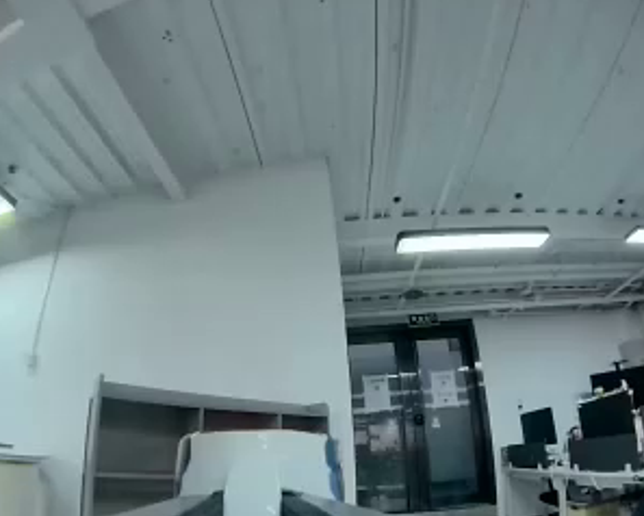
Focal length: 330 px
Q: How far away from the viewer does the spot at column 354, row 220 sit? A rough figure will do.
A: 9 feet.
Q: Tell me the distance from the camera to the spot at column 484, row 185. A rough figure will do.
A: 8 feet.
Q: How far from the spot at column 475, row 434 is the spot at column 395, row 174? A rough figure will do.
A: 11 feet.
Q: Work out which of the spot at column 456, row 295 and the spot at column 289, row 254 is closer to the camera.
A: The spot at column 289, row 254.
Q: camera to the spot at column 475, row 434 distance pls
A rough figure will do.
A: 12 feet.
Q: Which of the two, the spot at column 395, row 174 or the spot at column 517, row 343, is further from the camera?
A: The spot at column 517, row 343.
